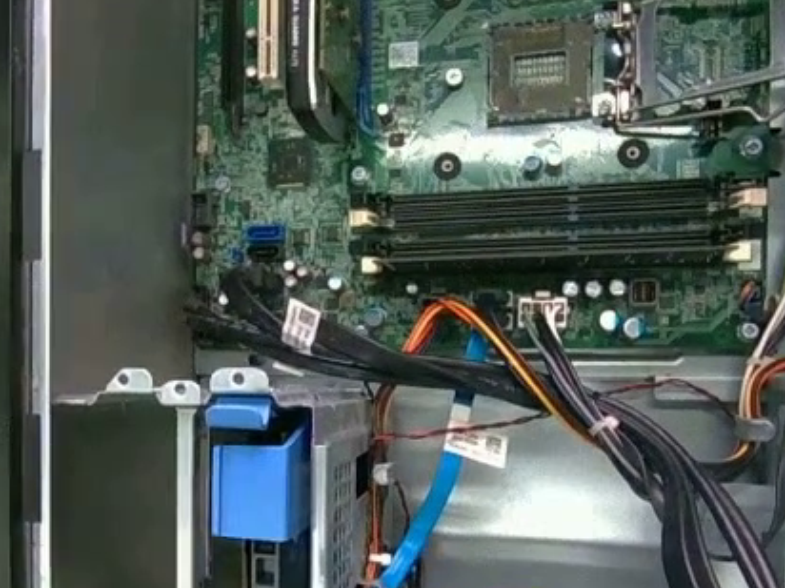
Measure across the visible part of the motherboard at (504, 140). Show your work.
Real size ≈ 24.6 cm
Endpoints: (195, 140), (776, 140)
Size in pixels = 776 - 195 = 581 px
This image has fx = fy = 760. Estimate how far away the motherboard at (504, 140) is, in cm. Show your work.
Depth = focal length · real size / size in pixels = 760 · 24.6 / 581 = 32.2 cm
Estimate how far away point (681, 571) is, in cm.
21.8
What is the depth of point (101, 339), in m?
0.275
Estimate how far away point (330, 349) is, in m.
0.280
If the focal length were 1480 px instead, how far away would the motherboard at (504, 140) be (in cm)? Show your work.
Depth = focal length · real size / size in pixels = 1480 · 24.6 / 581 = 62.7 cm
